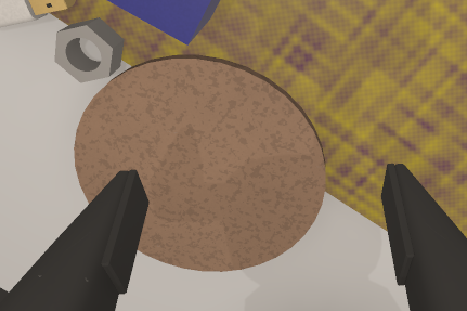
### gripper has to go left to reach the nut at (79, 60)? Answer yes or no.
yes

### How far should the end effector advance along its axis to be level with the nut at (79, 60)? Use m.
about 0.054 meters

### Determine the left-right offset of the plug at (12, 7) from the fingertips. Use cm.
left by 8.3 centimeters

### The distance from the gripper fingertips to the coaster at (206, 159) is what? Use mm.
about 60 millimeters

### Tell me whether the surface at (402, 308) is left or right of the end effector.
right

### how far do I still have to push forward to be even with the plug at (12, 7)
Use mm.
about 55 millimeters

